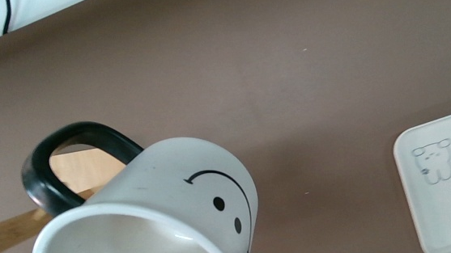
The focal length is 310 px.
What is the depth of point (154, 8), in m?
0.480
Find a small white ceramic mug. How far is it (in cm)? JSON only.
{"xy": [172, 221], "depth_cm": 11.6}
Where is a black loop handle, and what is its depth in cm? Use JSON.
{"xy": [45, 188], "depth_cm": 13.2}
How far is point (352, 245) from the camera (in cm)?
50.4
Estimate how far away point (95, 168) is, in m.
0.504
